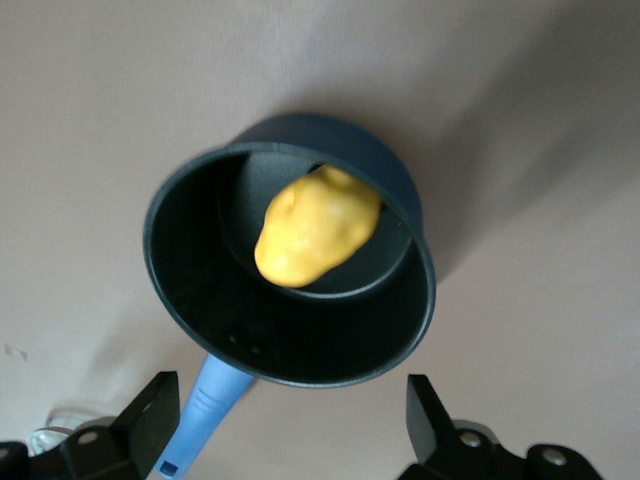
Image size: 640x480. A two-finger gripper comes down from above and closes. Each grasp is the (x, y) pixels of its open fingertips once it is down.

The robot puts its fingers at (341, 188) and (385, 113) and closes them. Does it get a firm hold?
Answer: Yes

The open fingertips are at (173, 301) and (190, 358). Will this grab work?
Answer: No

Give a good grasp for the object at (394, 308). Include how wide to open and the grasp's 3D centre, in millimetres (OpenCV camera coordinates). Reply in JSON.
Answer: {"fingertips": [[324, 283], [445, 292]], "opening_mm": 77, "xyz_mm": [39, 29, 247]}

